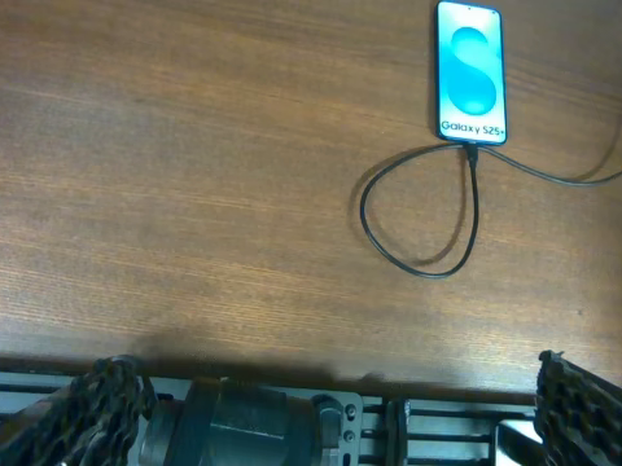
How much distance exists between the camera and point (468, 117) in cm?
41.3

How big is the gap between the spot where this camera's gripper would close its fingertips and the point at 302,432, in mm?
134

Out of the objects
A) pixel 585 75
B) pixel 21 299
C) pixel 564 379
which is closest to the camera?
pixel 564 379

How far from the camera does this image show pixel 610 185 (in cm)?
44.1

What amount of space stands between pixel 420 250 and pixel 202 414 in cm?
25.9

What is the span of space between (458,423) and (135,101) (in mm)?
404

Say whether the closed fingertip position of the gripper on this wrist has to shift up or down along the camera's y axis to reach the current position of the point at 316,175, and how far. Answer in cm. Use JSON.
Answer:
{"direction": "up", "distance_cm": 8.8}

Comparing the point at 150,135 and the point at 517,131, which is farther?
the point at 517,131

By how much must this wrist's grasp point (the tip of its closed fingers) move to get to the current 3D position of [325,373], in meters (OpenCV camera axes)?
(0.007, 0.089, 0.273)

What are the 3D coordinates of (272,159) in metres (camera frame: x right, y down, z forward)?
(-0.034, -0.067, 0.391)

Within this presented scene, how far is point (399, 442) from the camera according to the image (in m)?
0.344

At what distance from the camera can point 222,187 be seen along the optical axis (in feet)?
1.247

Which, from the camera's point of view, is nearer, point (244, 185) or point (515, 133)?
point (244, 185)

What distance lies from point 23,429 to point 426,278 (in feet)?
1.189

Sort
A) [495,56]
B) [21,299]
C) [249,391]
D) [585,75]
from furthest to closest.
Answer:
[585,75]
[495,56]
[21,299]
[249,391]

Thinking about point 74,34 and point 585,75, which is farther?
point 585,75

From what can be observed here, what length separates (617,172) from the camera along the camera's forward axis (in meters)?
0.445

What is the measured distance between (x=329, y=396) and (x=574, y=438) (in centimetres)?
27.6

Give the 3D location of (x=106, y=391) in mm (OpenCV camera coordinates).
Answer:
(-41, 32, 87)

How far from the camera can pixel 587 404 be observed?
0.253 feet

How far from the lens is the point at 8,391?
12.50 inches

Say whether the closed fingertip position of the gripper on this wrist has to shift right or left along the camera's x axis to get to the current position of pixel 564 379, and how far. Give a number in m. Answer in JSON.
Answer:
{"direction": "right", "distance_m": 0.048}

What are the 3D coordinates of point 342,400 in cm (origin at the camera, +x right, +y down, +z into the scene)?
(2.6, 13.7, 34.2)

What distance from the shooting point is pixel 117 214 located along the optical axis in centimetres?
36.4

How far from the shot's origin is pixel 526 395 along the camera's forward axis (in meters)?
0.391

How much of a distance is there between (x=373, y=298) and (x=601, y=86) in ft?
1.212

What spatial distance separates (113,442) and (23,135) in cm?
35.8
